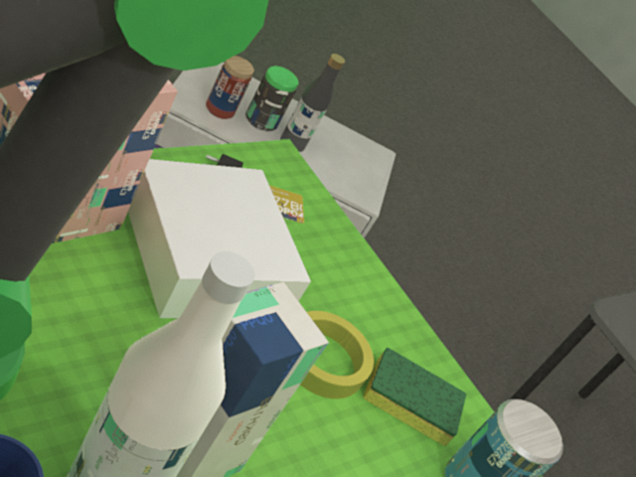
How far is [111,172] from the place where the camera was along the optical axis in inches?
36.36

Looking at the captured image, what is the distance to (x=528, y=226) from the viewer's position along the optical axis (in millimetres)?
3122

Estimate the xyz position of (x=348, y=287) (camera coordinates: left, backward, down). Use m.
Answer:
(-0.036, -1.105, 0.059)

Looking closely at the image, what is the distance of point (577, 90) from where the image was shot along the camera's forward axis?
4.127m

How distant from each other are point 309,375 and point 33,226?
0.376 meters

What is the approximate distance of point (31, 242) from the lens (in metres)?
0.679

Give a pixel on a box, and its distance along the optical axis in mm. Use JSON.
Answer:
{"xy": [255, 378], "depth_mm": 701}

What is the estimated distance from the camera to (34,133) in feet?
2.053

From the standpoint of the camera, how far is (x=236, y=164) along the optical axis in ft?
3.739

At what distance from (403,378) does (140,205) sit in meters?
0.341

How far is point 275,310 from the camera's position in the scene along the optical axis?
28.94 inches

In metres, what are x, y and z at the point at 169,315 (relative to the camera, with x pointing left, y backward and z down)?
(0.152, -0.945, 0.079)

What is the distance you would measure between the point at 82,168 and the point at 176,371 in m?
0.154

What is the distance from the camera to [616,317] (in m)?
2.087

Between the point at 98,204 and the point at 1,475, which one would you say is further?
the point at 98,204

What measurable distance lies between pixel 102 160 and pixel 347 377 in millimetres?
418

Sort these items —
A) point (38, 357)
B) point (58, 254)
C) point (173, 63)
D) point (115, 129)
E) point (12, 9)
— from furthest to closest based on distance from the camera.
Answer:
point (58, 254), point (38, 357), point (115, 129), point (173, 63), point (12, 9)

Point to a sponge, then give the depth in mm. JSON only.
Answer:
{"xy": [415, 397], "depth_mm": 987}

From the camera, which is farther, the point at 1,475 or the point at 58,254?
the point at 58,254
